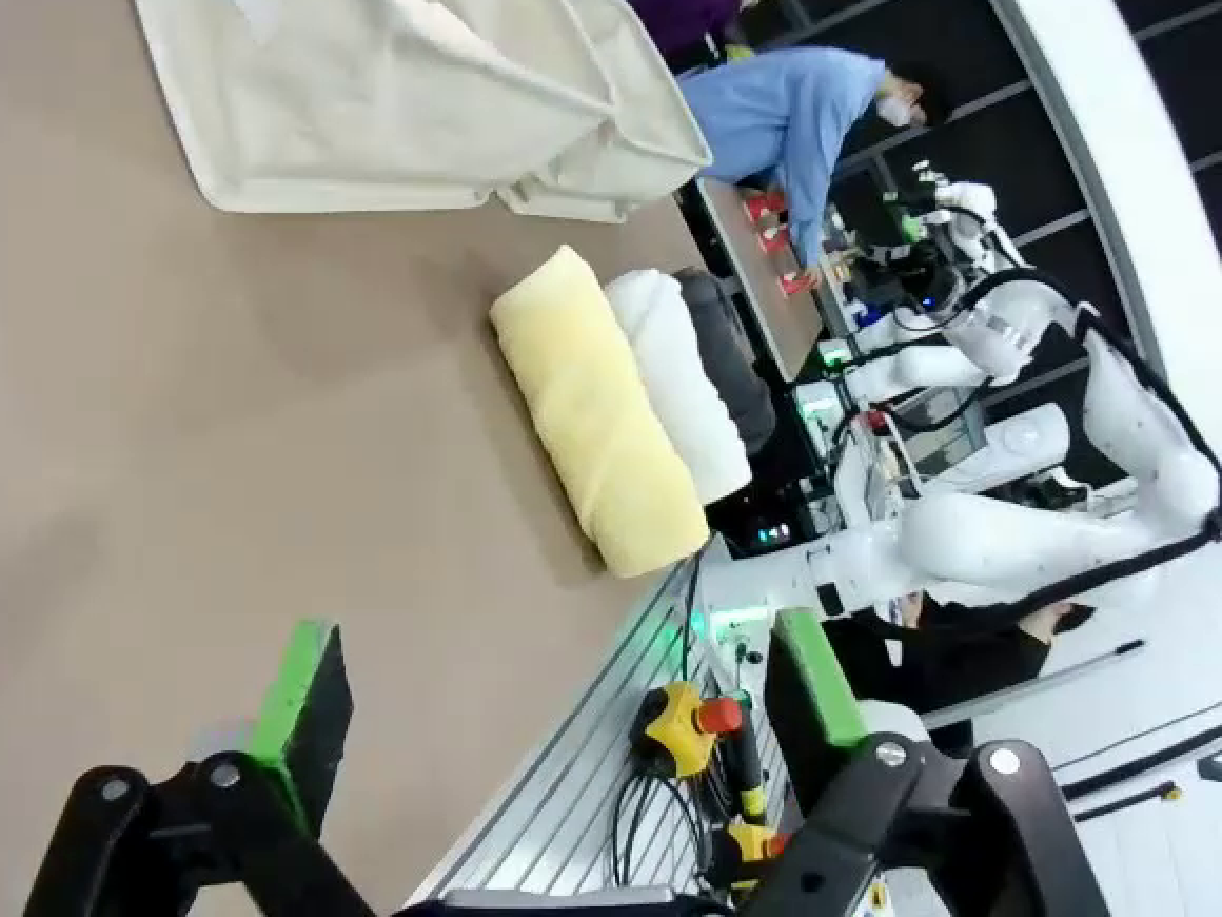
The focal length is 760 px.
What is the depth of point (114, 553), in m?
0.24
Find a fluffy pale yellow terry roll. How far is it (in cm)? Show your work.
Position in the image: (563, 342)
Edge pixels: (530, 276), (665, 564)
Size in pixels = sqrt((665 - 530)**2 + (564 - 276)**2) = 318 px
Physical size ~ 20.7 cm
Depth = focal length * physical size / size in pixels = 760 * 20.7 / 318 = 49.5 cm
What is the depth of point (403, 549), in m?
0.37
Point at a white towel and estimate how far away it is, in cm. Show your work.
Position in the image: (647, 306)
Edge pixels: (635, 272), (726, 494)
Size in pixels = sqrt((726 - 635)**2 + (494 - 272)**2) = 240 px
Physical size ~ 20.4 cm
Depth = focal length * physical size / size in pixels = 760 * 20.4 / 240 = 64.6 cm
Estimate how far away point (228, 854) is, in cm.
8.0
